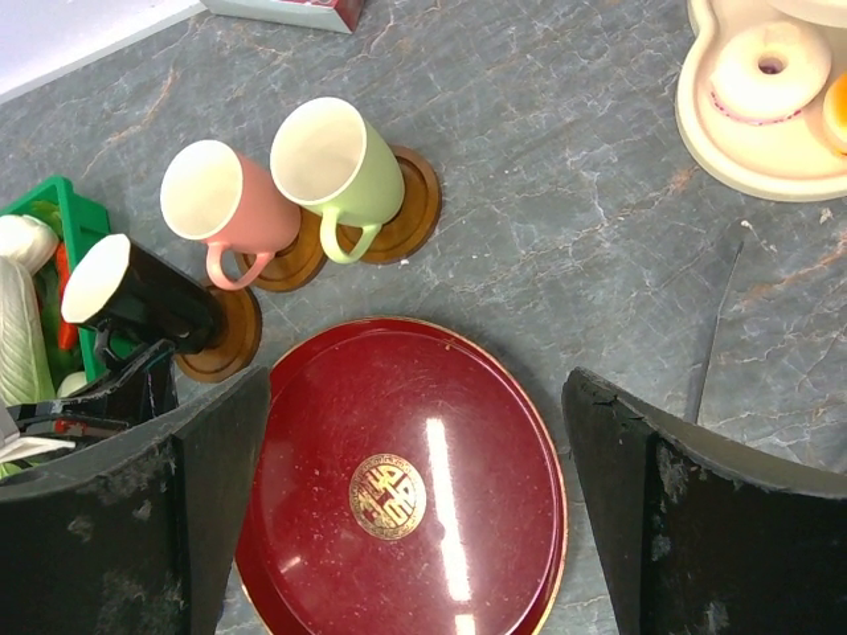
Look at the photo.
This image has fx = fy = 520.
Q1. Is the pale donut near (768,73) leftwards compared to the claw?
A1. no

Q2. How far do I need to slide sideways to line up with the round red tray near (410,463)? No need to be exact.
A2. left 5 mm

Q3. how far in front of the tool tip is the round red tray near (410,463), along the approach
No need to be exact.
A3. 101 mm

Q4. How far into the scene is the pale donut near (768,73), counting from the camera? No need to be exact.
A4. 353 mm

